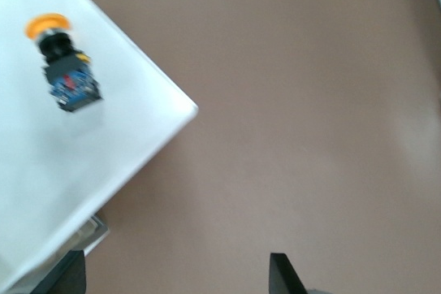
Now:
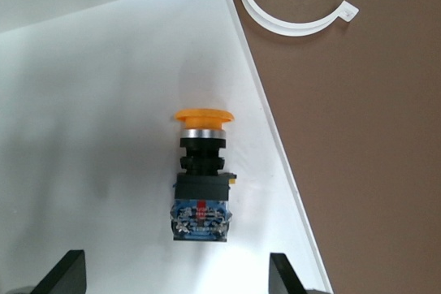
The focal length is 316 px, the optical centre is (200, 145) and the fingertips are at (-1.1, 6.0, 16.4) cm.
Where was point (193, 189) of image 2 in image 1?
[57, 71]
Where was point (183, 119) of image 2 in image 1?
[31, 32]
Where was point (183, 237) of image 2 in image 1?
[68, 105]
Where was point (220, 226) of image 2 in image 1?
[87, 87]
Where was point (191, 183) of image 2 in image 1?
[53, 68]
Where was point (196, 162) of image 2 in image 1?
[50, 54]
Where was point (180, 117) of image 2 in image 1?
[28, 32]
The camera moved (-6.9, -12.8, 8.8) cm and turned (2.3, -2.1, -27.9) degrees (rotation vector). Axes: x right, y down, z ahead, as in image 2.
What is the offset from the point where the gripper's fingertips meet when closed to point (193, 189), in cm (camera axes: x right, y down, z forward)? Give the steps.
Same point in image 1: (57, 71)
Lens distortion: small
With the camera's turn undone = (57, 71) rotated by (-2.3, 2.1, 27.9) degrees = (119, 31)
Shift in y = 31 − 189 = -158 px
Pixels from centre = 31 − 145 = -114 px
Depth = (focal length × move down − pixels from centre × move ahead) ÷ shift = (316 × (-12.8) − (-114) × 8.8) ÷ (-158) = (-4044.8 − (-1003.2)) ÷ (-158) = -3041.6 ÷ (-158) = 19.3 cm
Right of the camera = (x − centre x) × depth ÷ focal length = (193 − 200) × 19.3 ÷ 316 = -0.4 cm
Down from the camera = (y − centre y) × depth ÷ focal length = (189 − 145) × 19.3 ÷ 316 = 2.7 cm
Offset = (right, down, depth) − fingertips = (-0.4, 2.7, 19.3) − (-1.1, 6.0, 16.4) = (0.7, -3.3, 2.9) cm
Between the fingers? no
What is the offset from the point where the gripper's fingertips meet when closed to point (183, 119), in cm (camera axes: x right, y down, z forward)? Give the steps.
Same point in image 1: (31, 32)
Lens distortion: small
With the camera's turn undone = (31, 32) rotated by (-2.3, 2.1, 27.9) degrees = (115, -13)
Shift in y = -13 − 119 = -132 px
Pixels from centre = -13 − 145 = -158 px
Depth = (focal length × move down − pixels from centre × move ahead) ÷ shift = (316 × (-12.8) − (-158) × 8.8) ÷ (-132) = (-4044.8 − (-1390.4)) ÷ (-132) = -2654.4 ÷ (-132) = 20.1 cm
Right of the camera = (x − centre x) × depth ÷ focal length = (183 − 200) × 20.1 ÷ 316 = -1.1 cm
Down from the camera = (y − centre y) × depth ÷ focal length = (119 − 145) × 20.1 ÷ 316 = -1.7 cm
Offset = (right, down, depth) − fingertips = (-1.1, -1.7, 20.1) − (-1.1, 6.0, 16.4) = (0.0, -7.7, 3.7) cm
Between the fingers? no
